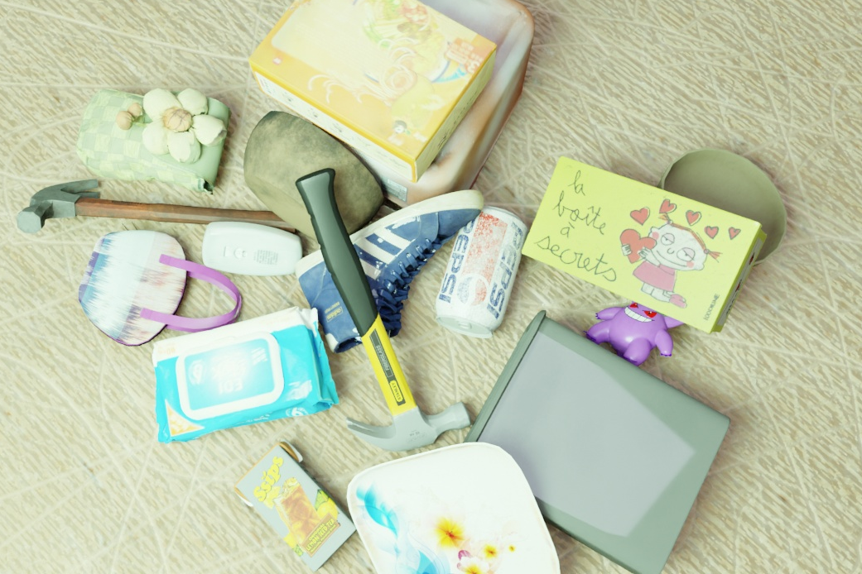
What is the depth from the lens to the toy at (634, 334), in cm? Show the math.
Edges: (596, 316), (672, 348)
Physical size across the view ≈ 9.3 cm
Apparent size = √((672 - 596)² + (348 - 316)²) = 82 px
Focal length ≈ 760 px
Distance = focal length · physical size / apparent size = 760 · 9.3 / 82 = 86.2 cm
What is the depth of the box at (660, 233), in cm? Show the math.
Edges: (541, 201), (743, 281)
Physical size across the view ≈ 23.2 cm
Apparent size = √((743 - 541)² + (281 - 201)²) = 217 px
Distance = focal length · physical size / apparent size = 760 · 23.2 / 217 = 81.3 cm
